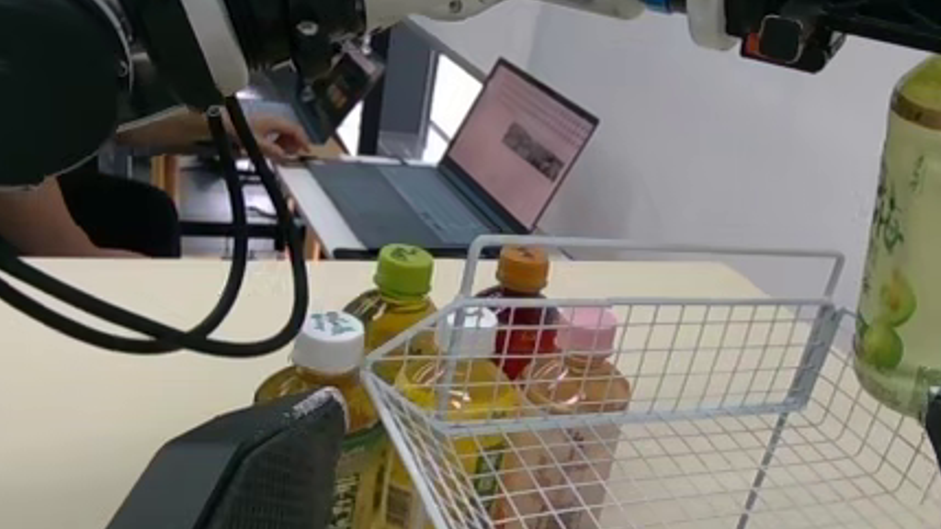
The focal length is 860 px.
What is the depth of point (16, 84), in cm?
21.2
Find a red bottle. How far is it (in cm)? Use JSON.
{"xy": [523, 266], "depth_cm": 44.8}
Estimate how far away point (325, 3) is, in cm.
25.7
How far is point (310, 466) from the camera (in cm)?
8.8
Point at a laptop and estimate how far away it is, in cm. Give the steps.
Position in the image: (523, 134)
Edges: (356, 235), (580, 110)
Apparent size = sqrt((580 - 356)**2 + (235 - 110)**2) = 257 px
Real size ~ 31.0 cm
Depth = focal length * real size / apparent size = 860 * 31.0 / 257 = 103.7 cm
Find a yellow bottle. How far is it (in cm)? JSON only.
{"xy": [479, 391], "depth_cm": 39.4}
